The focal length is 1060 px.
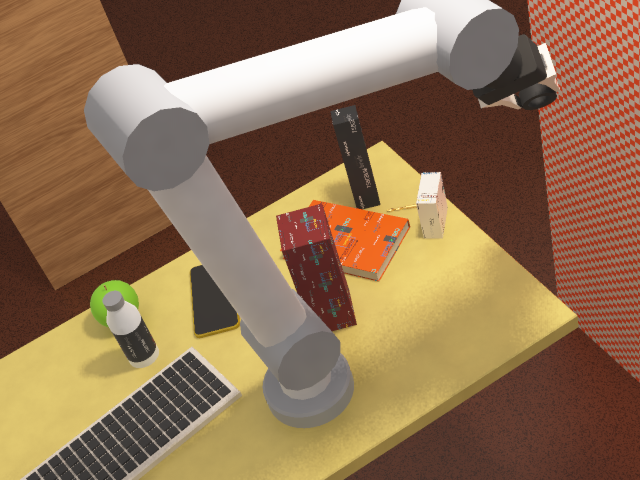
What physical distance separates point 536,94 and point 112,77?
598 millimetres

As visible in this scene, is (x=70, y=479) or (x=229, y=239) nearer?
(x=229, y=239)

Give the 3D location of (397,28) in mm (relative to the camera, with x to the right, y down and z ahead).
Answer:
(86, -235, 1178)

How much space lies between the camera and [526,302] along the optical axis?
1.571 metres

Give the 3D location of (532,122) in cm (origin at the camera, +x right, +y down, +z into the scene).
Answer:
(59.9, -33.1, 298.6)

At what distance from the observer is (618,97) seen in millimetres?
1803

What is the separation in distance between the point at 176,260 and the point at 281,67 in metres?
0.723

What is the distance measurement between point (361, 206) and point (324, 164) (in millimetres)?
1294

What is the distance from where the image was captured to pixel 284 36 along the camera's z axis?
140.02 inches

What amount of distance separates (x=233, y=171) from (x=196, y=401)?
64.32 inches

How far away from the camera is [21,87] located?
255.5 cm

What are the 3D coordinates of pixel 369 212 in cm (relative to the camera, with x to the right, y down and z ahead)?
(8.2, -4.5, 174.7)

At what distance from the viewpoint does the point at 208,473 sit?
1489 mm

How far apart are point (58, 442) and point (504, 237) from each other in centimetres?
145.0

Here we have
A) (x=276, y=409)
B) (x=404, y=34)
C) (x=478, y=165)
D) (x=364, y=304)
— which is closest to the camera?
(x=404, y=34)

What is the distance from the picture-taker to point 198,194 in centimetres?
118.4

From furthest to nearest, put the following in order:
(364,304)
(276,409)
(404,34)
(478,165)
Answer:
1. (478,165)
2. (364,304)
3. (276,409)
4. (404,34)

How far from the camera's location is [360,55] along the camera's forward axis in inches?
45.77

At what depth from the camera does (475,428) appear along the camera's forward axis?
2.340 metres

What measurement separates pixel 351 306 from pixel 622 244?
2.382 feet

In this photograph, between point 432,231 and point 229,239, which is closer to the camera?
point 229,239

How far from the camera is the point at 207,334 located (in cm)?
166.2

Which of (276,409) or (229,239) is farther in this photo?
(276,409)
